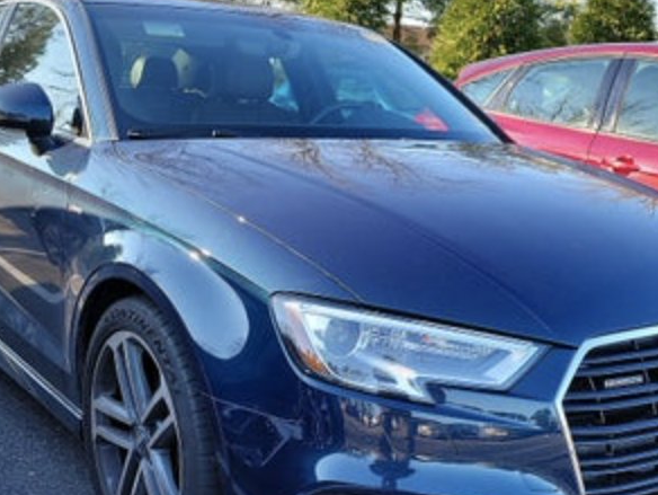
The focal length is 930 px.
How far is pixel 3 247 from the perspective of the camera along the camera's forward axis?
10.3ft

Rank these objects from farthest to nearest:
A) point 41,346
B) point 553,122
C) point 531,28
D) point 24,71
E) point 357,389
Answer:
point 531,28 > point 553,122 > point 24,71 > point 41,346 > point 357,389

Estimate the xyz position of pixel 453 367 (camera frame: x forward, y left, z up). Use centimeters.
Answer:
(185, -25, -24)

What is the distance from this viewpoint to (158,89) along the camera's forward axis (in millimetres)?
2934

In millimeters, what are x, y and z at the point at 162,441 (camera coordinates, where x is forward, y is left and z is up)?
(2266, 411, -479)

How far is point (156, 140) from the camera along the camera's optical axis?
2.71 metres

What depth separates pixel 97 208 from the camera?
2.54 m

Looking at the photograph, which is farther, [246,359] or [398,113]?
[398,113]

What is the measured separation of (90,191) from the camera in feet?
8.49

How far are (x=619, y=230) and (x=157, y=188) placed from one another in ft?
3.84

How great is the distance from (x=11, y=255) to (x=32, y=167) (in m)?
0.33

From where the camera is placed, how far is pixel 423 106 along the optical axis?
3448mm

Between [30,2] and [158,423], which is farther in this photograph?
[30,2]

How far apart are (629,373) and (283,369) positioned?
722 millimetres

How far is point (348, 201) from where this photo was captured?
2.26m

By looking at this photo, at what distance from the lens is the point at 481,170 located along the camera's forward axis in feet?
9.01

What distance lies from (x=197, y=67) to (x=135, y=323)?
42.9 inches

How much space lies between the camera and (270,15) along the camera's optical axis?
12.0ft

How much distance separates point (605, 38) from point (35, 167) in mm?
15588

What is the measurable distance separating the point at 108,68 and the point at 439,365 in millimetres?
1586

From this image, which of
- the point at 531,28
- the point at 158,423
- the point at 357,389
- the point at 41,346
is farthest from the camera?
the point at 531,28

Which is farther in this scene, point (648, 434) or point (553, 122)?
point (553, 122)

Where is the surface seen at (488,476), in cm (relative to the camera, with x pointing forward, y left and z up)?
(181, -32, -45)
